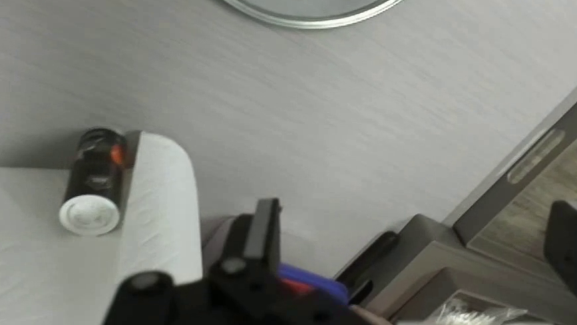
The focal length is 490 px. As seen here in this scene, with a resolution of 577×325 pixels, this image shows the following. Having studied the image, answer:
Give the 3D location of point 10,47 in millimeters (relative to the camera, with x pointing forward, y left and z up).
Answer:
(380, 207, 86)

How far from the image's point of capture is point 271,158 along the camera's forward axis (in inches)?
18.91

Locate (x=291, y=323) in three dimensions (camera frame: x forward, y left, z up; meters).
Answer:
(0.091, -0.001, -0.030)

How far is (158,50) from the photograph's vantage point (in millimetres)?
399

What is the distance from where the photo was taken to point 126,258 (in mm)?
331

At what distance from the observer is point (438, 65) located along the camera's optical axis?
450mm

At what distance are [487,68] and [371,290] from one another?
11.33 inches

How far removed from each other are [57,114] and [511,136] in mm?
446

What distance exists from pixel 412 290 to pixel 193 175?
0.302 meters

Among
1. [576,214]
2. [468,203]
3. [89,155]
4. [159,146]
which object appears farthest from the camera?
[468,203]

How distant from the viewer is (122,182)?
1.306ft

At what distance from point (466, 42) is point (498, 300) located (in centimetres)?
33.2

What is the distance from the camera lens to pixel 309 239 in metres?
0.556

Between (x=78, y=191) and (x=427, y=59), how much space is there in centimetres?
31.4

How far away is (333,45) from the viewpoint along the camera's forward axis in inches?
16.56

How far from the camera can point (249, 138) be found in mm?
462

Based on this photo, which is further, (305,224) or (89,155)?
(305,224)

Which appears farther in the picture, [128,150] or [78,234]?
[128,150]

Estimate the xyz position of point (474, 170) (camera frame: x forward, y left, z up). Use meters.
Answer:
(0.540, -0.210, -0.009)

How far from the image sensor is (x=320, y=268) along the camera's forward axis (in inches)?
23.17

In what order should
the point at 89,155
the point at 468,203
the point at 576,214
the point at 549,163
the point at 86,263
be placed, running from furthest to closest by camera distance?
1. the point at 468,203
2. the point at 549,163
3. the point at 89,155
4. the point at 86,263
5. the point at 576,214

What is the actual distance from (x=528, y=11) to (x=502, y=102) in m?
0.095

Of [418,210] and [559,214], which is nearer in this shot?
[559,214]
